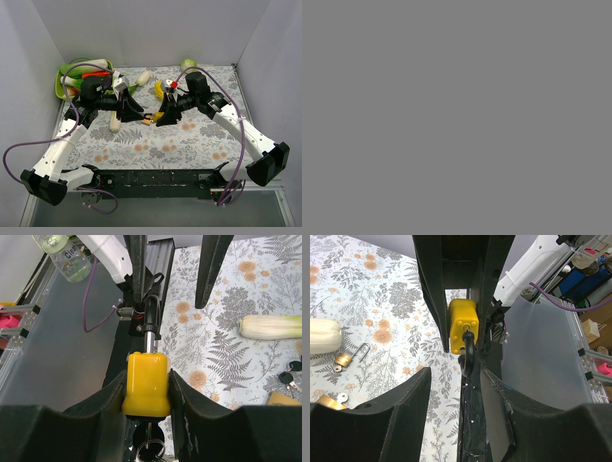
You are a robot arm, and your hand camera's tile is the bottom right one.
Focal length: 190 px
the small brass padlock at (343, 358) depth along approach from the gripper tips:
6.9 inches.
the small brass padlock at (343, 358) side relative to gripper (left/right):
Left.
